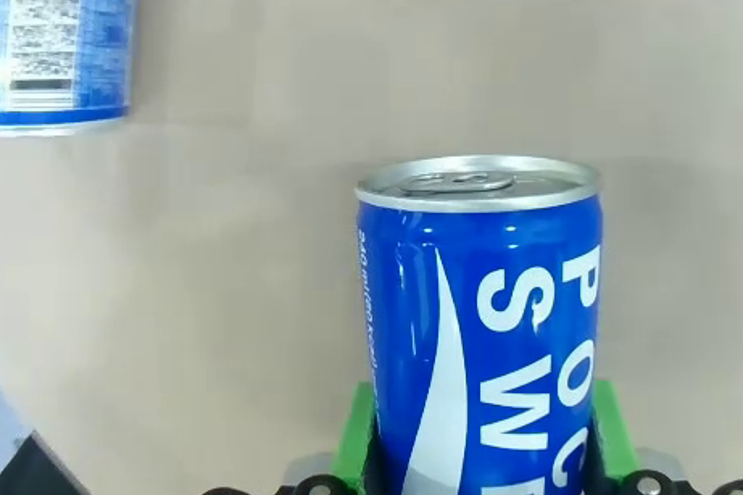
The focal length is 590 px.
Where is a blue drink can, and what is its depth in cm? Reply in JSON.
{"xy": [479, 245], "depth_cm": 10.0}
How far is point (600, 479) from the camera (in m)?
0.112
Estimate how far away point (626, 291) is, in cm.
18.8
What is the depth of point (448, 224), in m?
0.100
